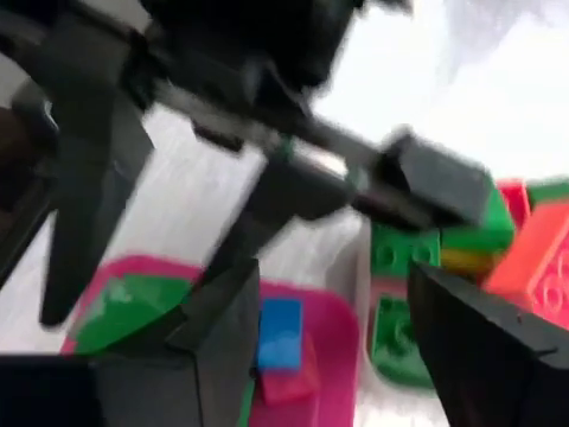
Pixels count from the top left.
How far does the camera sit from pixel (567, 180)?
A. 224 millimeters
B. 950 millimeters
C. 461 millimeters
A. 224 millimeters
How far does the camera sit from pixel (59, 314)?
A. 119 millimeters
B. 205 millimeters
A. 119 millimeters
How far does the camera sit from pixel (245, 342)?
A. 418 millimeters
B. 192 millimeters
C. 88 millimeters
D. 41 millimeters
C. 88 millimeters
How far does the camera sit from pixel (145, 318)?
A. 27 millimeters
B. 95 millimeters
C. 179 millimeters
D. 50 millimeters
C. 179 millimeters
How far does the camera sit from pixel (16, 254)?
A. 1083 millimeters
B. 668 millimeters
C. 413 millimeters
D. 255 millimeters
D. 255 millimeters
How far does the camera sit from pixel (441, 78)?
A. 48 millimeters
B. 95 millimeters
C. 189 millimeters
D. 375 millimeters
D. 375 millimeters
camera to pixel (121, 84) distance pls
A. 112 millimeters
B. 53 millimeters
A. 112 millimeters
